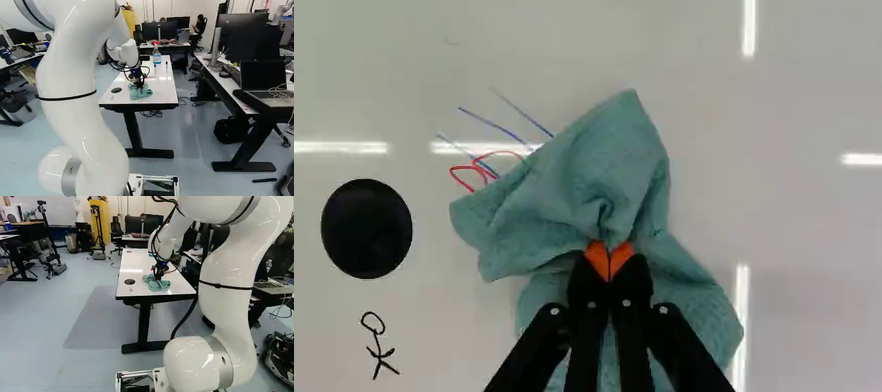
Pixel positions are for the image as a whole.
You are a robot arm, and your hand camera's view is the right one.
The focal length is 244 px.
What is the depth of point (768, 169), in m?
0.21
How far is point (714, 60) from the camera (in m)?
0.21
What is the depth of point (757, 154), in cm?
21.1
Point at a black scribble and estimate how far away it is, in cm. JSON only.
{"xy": [378, 346], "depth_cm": 22.1}
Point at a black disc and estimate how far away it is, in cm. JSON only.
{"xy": [365, 229], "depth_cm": 21.7}
